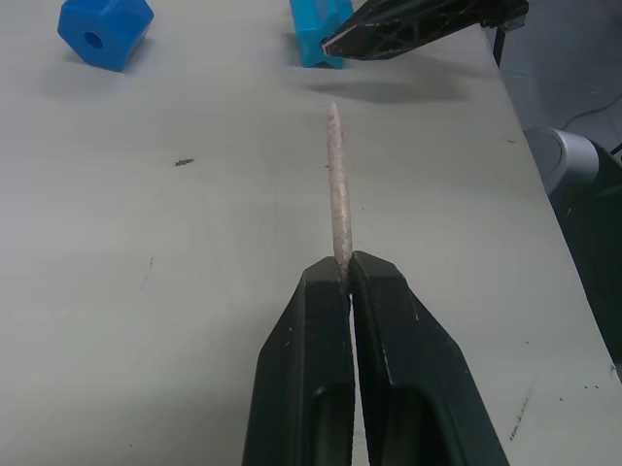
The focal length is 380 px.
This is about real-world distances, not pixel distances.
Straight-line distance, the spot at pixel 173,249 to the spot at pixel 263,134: 6.9 cm.
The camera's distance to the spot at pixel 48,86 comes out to 18.0 cm.
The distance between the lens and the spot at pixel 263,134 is 17.8 cm.
